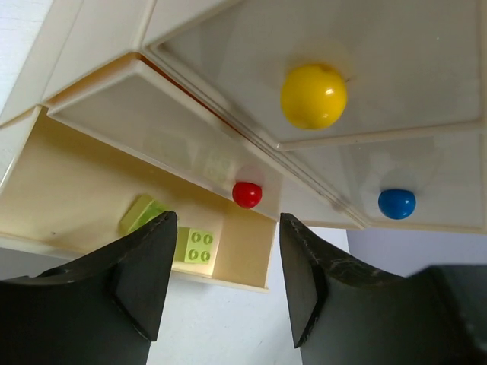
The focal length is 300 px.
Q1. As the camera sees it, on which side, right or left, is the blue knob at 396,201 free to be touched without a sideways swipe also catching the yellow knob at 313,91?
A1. right

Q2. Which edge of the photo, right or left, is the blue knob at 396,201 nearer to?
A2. right

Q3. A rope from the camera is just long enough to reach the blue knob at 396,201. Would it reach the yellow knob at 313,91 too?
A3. yes

